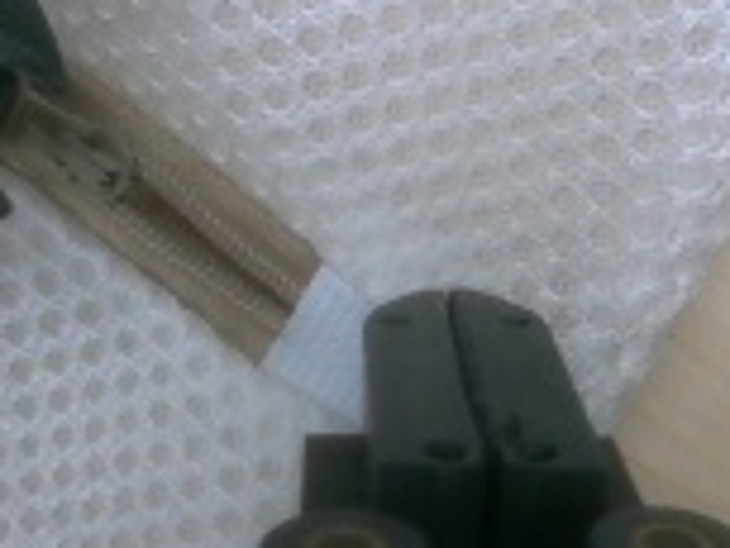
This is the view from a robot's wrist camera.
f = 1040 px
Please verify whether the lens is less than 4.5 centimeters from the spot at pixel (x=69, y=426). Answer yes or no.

No.

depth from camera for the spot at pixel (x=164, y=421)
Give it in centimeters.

11.0 centimeters.

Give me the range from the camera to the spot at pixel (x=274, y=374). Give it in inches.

4.3 inches.

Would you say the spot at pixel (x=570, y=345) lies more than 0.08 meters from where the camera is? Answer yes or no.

Yes.

